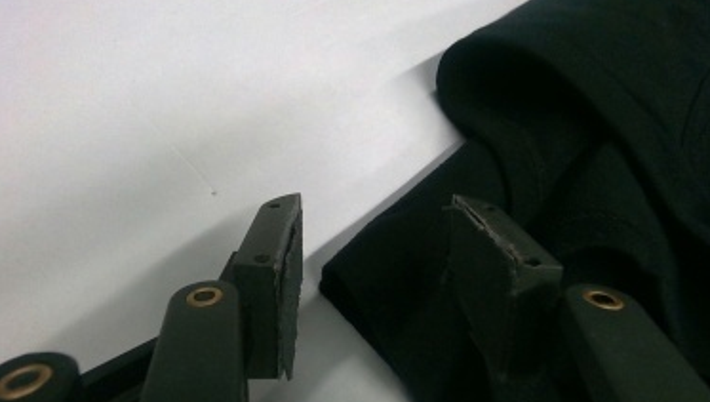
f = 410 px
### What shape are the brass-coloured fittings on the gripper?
They are round rings.

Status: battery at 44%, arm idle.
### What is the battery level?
The battery is at 44%.

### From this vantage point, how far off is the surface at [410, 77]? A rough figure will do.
The depth of the surface at [410, 77] is 18 cm.

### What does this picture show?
Two dark gripper fingers are reaching over a white surface toward a folded piece of black fabric.

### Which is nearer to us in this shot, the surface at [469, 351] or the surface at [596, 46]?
Between the surface at [469, 351] and the surface at [596, 46], the lens is nearest to the surface at [469, 351].

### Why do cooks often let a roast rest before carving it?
Resting helps the meat keep more of its juices when it is cut.

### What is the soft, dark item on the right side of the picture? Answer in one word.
Fabric

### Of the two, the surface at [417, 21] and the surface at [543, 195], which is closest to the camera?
Between the surface at [417, 21] and the surface at [543, 195], the one that comes first in depth is the surface at [543, 195].

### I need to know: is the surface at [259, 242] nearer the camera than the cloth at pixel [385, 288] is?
Yes

